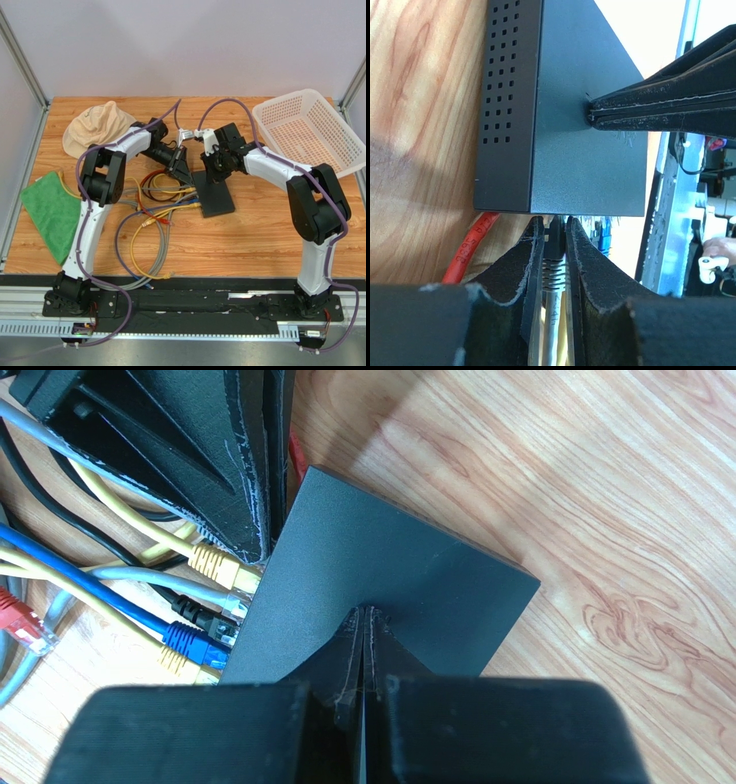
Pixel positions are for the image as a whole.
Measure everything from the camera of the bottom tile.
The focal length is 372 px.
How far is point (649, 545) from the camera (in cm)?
15.5
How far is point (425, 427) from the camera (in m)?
0.16
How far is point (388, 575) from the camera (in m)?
0.14
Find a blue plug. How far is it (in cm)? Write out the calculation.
Pixel: (186, 642)
Endpoints: (189, 659), (205, 631)
Size in pixels = √((205 - 189)² + (659 - 631)²) = 32 px
Actual size ≈ 1.6 cm
Depth = focal length · actual size / size in pixels = 372 · 1.6 / 32 = 18.6 cm
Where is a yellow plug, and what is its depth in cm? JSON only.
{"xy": [216, 564], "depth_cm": 17.5}
